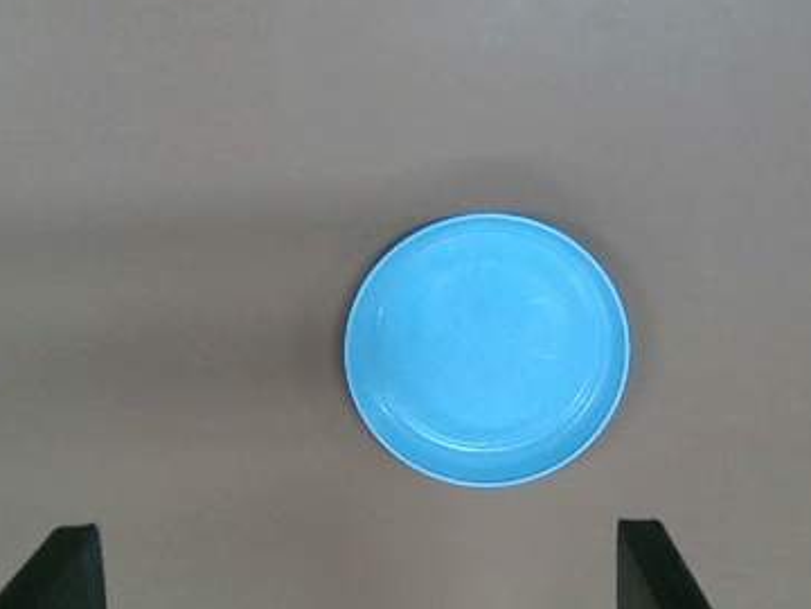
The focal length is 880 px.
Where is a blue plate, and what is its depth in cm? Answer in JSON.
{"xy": [489, 348], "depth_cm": 62.3}
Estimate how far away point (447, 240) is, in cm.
60.7
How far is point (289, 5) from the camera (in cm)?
59.1
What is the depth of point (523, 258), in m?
0.612
